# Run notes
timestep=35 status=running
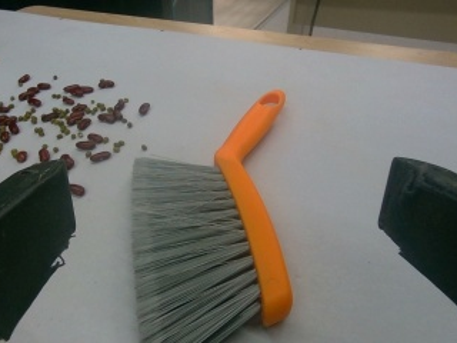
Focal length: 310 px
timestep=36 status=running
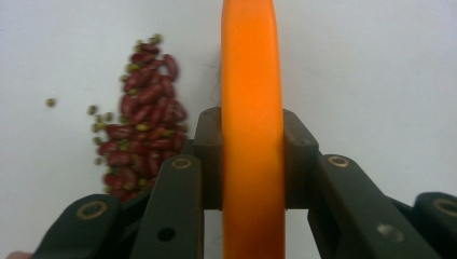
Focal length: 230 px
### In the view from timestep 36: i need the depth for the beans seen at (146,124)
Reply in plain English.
Its depth is about 0.142 m.

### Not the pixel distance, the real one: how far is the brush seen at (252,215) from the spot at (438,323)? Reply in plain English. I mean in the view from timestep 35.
Around 0.102 m, point to point.

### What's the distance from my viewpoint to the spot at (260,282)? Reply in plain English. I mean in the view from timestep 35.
0.152 m or so.

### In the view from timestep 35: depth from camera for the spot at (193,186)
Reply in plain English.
0.203 m.

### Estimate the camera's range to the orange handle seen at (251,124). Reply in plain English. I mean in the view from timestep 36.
The depth is 0.073 m.

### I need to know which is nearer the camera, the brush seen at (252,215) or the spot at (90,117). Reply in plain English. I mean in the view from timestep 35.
The brush seen at (252,215) is in front.

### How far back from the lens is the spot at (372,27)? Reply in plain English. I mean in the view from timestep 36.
It's roughly 0.176 m from the lens.

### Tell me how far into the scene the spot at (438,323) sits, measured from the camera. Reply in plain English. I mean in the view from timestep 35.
Looks like 0.156 m.

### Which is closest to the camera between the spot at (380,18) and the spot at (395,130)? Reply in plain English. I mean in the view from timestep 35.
The spot at (395,130), I think.

